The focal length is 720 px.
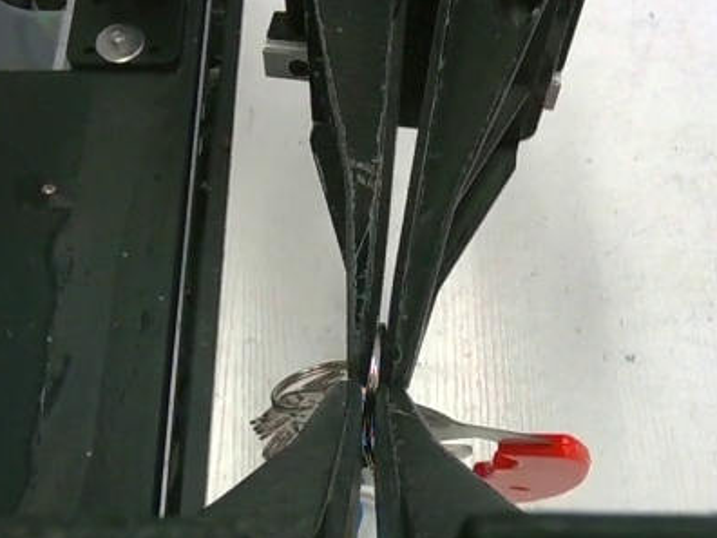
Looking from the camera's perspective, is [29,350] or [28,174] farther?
[28,174]

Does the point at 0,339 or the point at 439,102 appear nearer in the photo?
the point at 439,102

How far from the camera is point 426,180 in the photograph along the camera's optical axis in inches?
5.54

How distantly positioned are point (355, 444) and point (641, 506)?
0.925 ft

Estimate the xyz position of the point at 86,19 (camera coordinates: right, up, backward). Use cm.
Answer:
(-17.2, 15.8, -46.5)

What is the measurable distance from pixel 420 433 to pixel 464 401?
10.40 inches

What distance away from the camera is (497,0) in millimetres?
133

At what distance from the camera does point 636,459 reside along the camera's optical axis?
0.353 meters

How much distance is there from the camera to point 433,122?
0.454 ft

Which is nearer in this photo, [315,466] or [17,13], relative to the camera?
[315,466]

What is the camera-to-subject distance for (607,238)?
1.330 feet

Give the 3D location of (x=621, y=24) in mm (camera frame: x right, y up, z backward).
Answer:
(173, 160, -470)

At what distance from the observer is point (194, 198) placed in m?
0.429

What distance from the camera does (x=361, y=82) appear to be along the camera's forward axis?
13.9cm

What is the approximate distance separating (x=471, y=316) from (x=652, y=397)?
104 mm

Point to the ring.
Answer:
(301, 388)

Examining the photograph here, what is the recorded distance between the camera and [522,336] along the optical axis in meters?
0.381

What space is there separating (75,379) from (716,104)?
412mm
